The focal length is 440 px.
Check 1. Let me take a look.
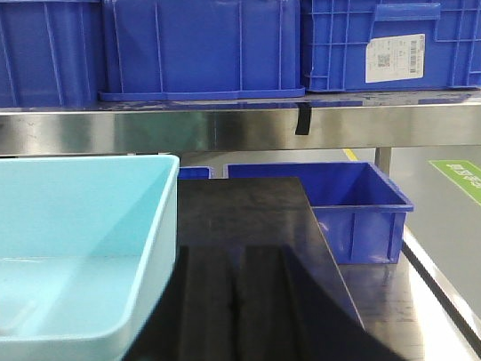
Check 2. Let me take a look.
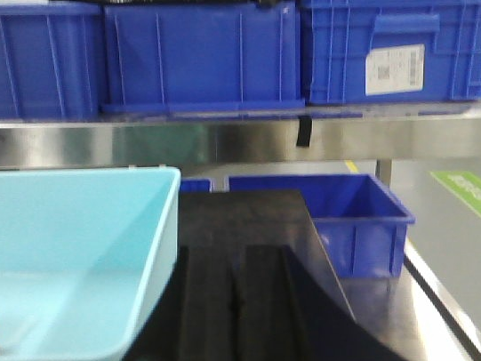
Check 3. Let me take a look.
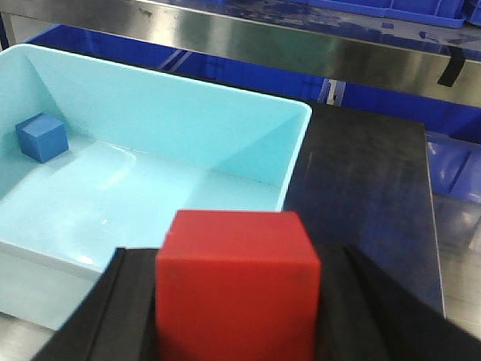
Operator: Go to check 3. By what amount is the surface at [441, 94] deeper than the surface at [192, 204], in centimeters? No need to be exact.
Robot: It's 13 cm farther away.
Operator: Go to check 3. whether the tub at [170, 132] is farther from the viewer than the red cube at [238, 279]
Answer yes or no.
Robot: Yes.
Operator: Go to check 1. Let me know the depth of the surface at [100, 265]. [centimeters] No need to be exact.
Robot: That's 42 cm.
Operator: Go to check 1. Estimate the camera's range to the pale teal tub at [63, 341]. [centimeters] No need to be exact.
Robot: That's 20 cm.
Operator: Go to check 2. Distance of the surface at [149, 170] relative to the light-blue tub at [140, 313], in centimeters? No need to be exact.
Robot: Best guess: 20 cm.
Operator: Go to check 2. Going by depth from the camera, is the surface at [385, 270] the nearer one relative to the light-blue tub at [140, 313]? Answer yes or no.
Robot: No.
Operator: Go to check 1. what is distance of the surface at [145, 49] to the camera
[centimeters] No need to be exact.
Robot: Maybe 73 cm.
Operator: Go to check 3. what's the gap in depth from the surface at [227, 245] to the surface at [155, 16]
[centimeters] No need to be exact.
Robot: It's 52 cm farther away.
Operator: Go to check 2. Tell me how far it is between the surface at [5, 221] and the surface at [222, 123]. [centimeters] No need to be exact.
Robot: Looks like 29 cm.
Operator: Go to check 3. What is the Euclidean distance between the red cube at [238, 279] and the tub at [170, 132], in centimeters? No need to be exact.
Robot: 39 cm or so.
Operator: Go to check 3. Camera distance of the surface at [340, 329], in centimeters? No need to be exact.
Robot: It's 8 cm away.
